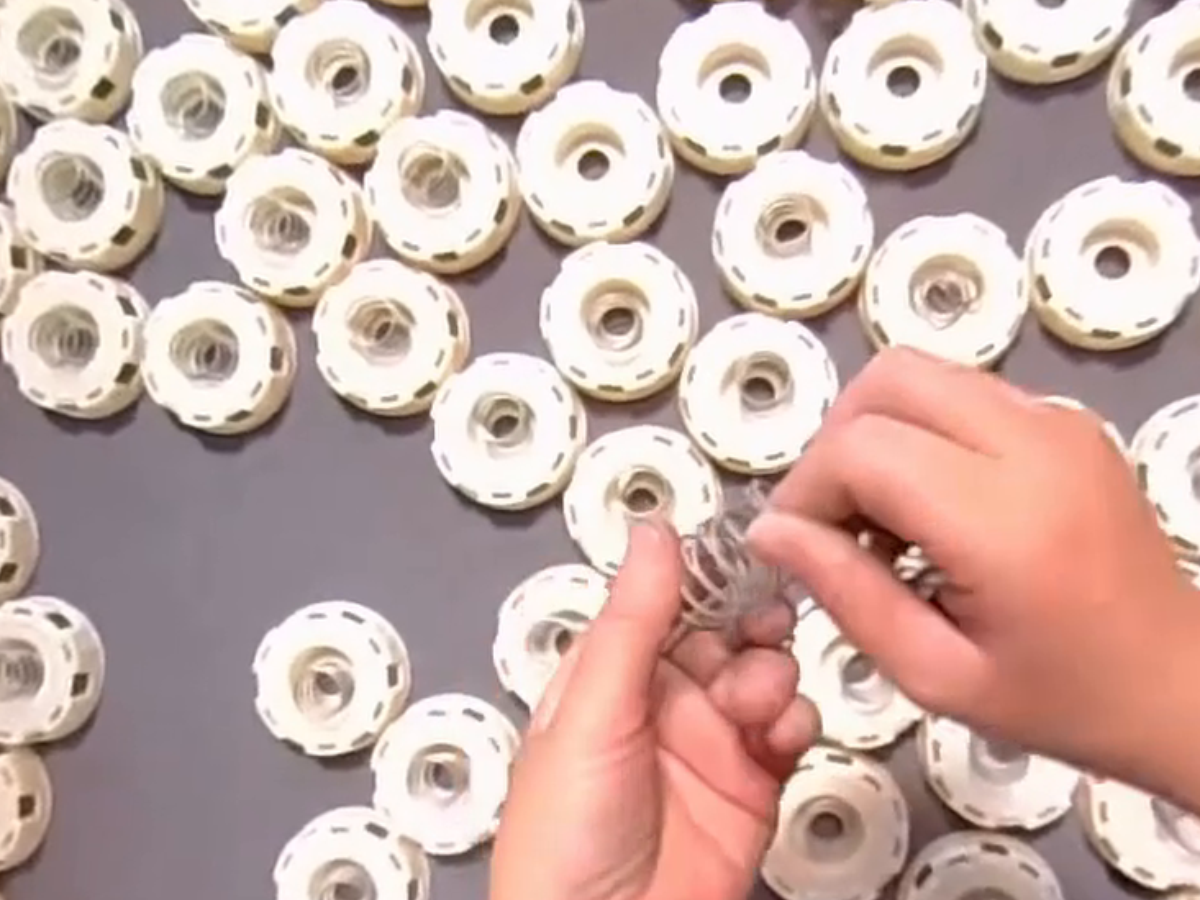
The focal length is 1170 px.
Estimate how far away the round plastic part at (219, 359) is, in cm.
53.8
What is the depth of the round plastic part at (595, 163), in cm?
51.6
